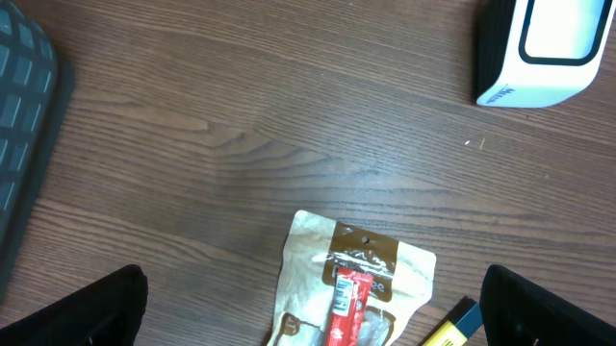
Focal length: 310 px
I need the gripper to get away from the yellow highlighter at [454, 332]. In the image, should it go down or up?
up
Should the robot move its gripper left or right to line up with the snack bag at [328, 245]?
right
i want the yellow highlighter at [454, 332] where the snack bag at [328, 245] is. how far left/right, up/down and forward/back in camera terms?
0.127 metres to the left, 0.087 metres up and 0.003 metres forward
